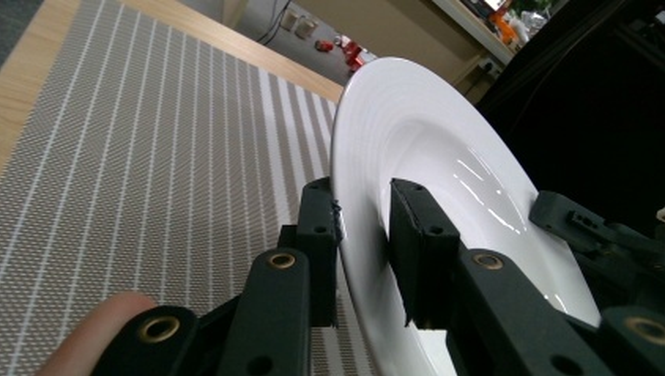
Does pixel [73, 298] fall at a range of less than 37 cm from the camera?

yes

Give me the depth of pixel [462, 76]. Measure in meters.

About 1.984 m.

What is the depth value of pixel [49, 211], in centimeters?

Somewhere near 16.6 cm.

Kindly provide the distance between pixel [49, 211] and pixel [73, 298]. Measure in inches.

1.8 in

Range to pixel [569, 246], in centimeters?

It's about 21.9 cm away.

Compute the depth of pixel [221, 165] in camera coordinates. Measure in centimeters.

25.1 cm.

